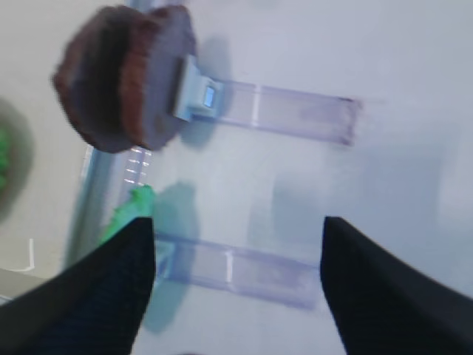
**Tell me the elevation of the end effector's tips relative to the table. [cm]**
14.9 centimeters

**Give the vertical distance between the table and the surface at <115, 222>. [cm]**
8.2 centimeters

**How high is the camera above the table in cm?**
27.0 centimeters

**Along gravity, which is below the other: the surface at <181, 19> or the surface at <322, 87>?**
The surface at <322, 87>

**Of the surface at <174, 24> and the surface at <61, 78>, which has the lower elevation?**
The surface at <174, 24>

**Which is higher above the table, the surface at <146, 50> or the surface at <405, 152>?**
The surface at <146, 50>

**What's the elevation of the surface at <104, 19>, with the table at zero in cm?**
8.2 centimeters

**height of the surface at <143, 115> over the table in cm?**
8.6 centimeters

